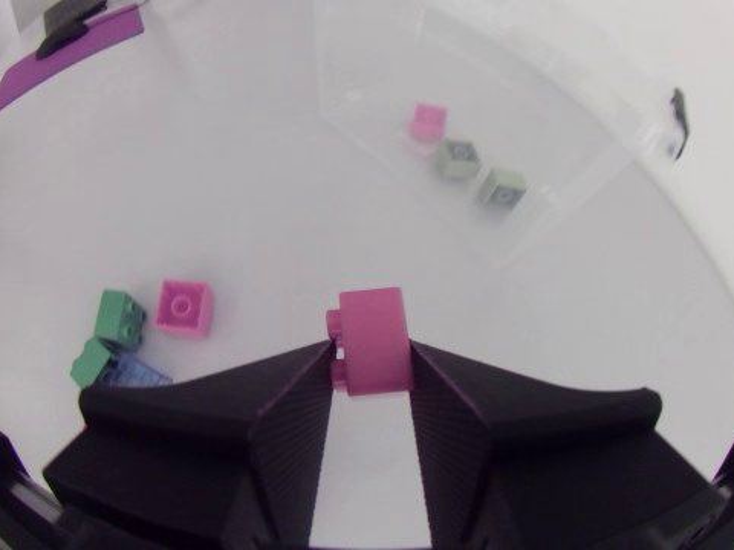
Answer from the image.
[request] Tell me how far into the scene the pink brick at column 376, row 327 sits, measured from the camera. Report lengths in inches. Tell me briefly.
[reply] Roughly 4.1 inches.
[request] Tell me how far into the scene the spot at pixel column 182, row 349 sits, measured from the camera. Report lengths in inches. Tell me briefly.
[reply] Roughly 7.8 inches.
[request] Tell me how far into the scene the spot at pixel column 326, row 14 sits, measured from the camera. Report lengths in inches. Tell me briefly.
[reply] Roughly 8.2 inches.
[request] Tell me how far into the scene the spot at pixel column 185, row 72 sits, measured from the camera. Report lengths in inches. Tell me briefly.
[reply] Roughly 13.1 inches.
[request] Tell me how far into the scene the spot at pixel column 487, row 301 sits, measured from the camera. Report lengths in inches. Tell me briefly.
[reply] Roughly 9.8 inches.
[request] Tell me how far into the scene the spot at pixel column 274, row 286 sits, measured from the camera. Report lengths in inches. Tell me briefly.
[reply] Roughly 9.1 inches.
